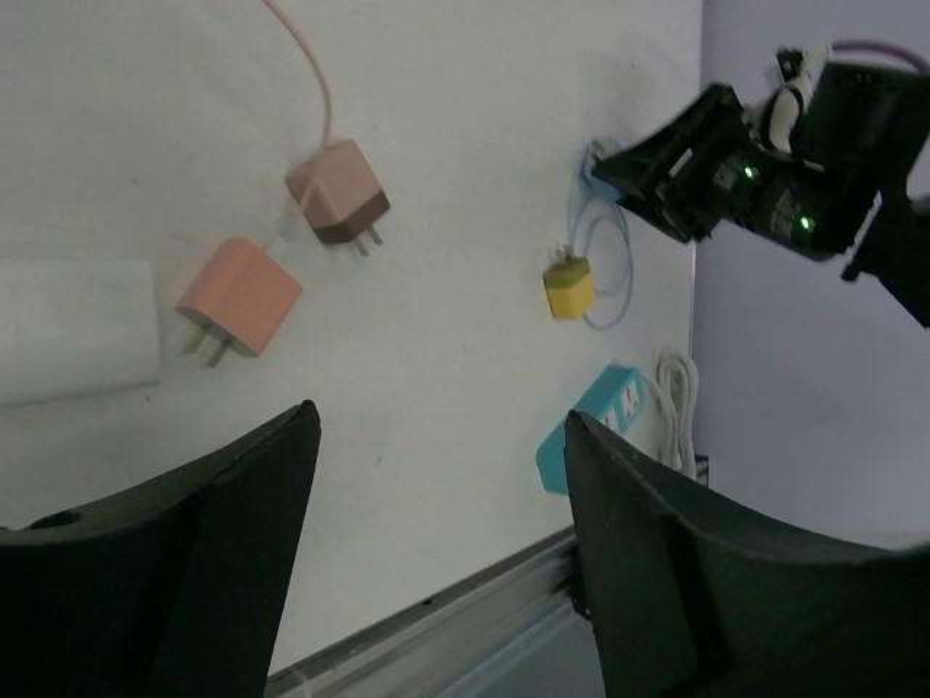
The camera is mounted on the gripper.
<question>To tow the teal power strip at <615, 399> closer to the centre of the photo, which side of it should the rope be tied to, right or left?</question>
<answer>left</answer>
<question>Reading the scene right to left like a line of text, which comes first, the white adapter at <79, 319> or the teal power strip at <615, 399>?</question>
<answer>the teal power strip</answer>
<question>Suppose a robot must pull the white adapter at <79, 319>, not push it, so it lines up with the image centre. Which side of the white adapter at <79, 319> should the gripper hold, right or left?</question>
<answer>right</answer>
